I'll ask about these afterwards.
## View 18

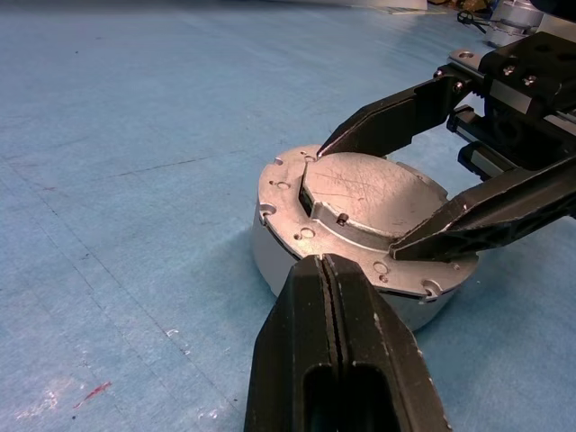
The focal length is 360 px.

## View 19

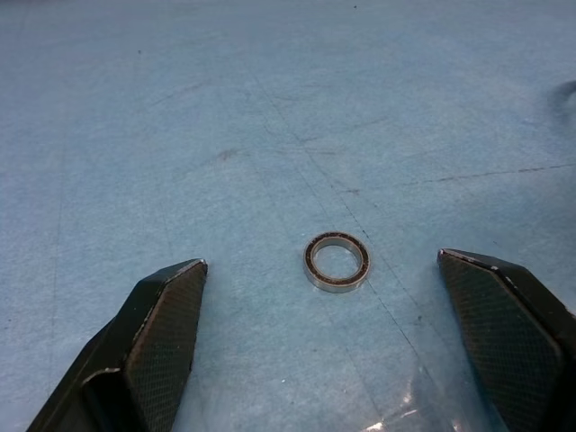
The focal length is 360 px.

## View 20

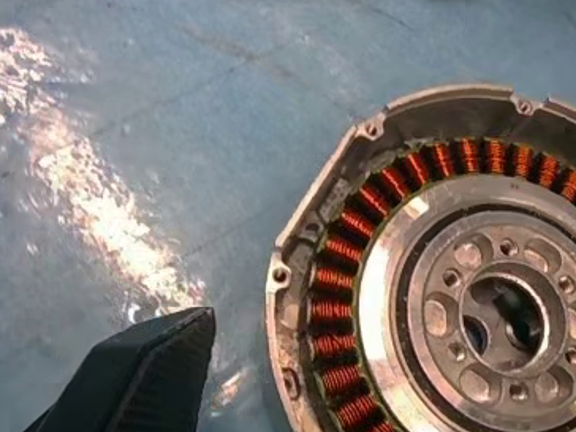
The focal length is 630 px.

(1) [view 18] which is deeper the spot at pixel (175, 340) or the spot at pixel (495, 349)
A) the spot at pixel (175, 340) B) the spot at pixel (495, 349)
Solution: B) the spot at pixel (495, 349)
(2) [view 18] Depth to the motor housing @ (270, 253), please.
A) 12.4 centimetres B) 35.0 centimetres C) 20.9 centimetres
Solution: A) 12.4 centimetres
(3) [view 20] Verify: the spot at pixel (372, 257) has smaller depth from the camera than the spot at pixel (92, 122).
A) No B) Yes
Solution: B) Yes
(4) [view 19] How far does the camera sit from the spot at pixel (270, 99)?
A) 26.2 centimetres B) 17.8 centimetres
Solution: B) 17.8 centimetres
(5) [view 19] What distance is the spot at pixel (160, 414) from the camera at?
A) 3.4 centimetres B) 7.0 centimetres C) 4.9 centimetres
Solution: B) 7.0 centimetres
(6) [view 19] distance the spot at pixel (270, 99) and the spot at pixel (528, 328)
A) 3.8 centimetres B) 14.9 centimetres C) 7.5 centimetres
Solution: B) 14.9 centimetres
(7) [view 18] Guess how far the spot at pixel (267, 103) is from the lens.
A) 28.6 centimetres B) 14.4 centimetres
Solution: A) 28.6 centimetres
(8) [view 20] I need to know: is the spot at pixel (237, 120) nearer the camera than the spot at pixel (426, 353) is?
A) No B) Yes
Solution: A) No
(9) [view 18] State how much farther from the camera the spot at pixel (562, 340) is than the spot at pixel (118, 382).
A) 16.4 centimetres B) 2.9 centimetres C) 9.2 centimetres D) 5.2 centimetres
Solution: D) 5.2 centimetres
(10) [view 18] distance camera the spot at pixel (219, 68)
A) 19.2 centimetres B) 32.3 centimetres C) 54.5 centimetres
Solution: B) 32.3 centimetres
